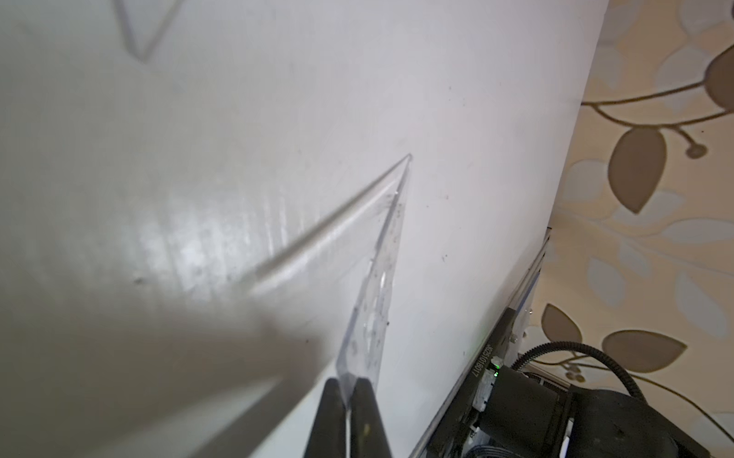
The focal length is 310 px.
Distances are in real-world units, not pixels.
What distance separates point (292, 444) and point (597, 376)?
653 mm

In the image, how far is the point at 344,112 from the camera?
2.95 inches

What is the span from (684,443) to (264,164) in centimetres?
35.4

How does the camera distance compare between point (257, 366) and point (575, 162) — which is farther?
point (575, 162)

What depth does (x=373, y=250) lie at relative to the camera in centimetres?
10.5

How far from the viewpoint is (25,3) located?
3.1 cm

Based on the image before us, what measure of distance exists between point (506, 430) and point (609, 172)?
14.80 inches

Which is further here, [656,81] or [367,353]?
[656,81]

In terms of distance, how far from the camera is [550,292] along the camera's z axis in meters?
0.570

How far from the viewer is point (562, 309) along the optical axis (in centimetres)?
56.5

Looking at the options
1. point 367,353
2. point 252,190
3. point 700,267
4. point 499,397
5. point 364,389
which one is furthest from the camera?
point 700,267

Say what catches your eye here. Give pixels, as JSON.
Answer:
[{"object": "clear plastic set square", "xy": [377, 280]}]

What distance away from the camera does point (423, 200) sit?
12.4 cm

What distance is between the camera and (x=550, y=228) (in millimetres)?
530

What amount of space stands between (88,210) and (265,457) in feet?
0.267

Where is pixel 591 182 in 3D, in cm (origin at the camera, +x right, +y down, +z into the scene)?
(33.3, -6.6, 47.8)

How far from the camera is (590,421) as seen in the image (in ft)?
0.842

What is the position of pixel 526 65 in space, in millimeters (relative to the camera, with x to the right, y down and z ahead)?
(90, -88, 180)
